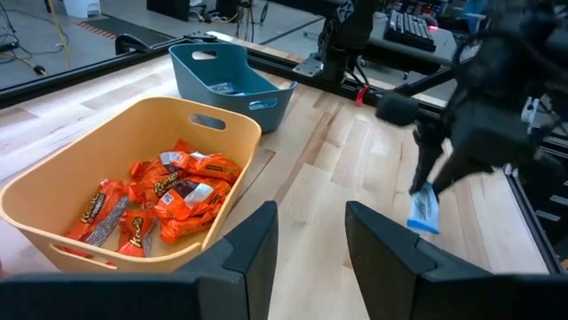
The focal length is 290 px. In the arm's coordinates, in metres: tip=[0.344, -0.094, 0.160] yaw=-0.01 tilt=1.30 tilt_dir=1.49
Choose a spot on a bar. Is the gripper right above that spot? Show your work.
Bar: pixel (423, 211)
Where the gripper would land: below the image
Offset right in the image: about 0.171 m
Offset up in the image: about 0.148 m
Image right, in the arm's axes = (cos(yaw), sin(yaw)) = (cos(-0.01), sin(-0.01)) = (1.000, -0.010)
Image up, in the arm's axes = (-sin(yaw), cos(yaw)) = (0.010, 1.000)
Move = offset right * image right + offset up * image up = 0.171 * (1.000, -0.010) + 0.148 * (0.010, 1.000) = (0.172, 0.146) m
New position = tip + move = (0.344, -0.094) + (0.172, 0.146) = (0.516, 0.052) m
Length of the move = sqrt(0.172^2 + 0.146^2) = 0.226 m
Lined up (within 0.02 m)? 0.226 >= 0.02, so no
